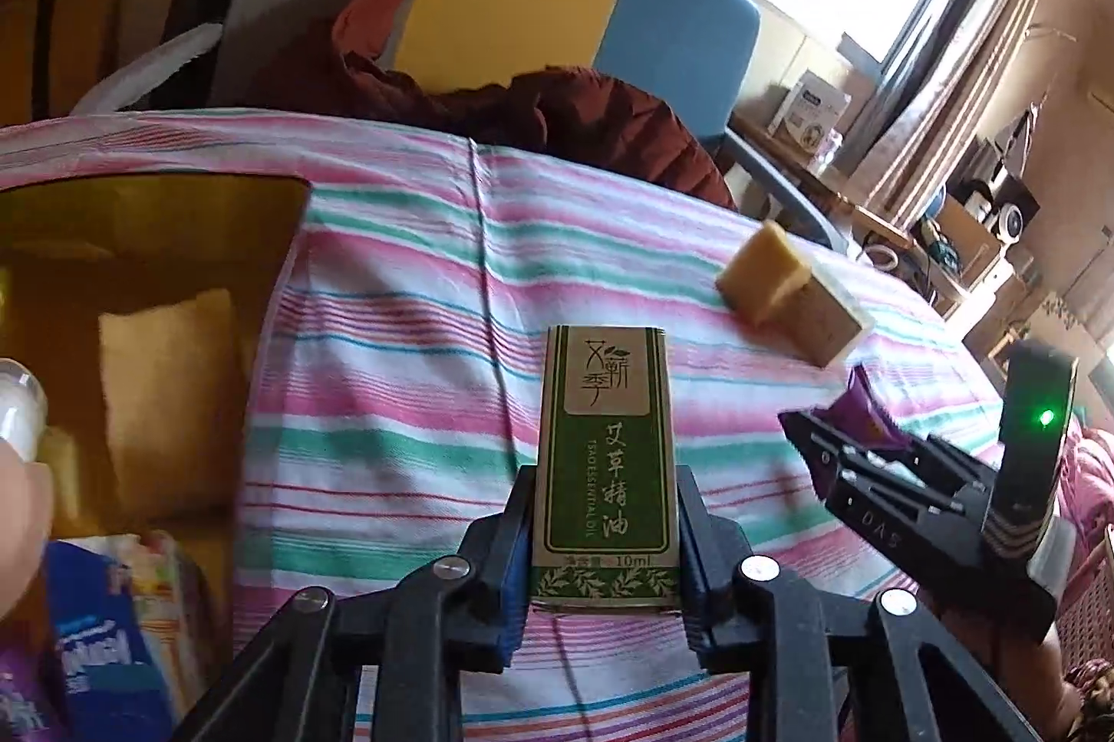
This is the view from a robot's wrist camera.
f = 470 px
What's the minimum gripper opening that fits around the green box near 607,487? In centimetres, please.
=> About 2.9cm across.
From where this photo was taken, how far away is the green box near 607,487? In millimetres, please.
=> 95mm or so.
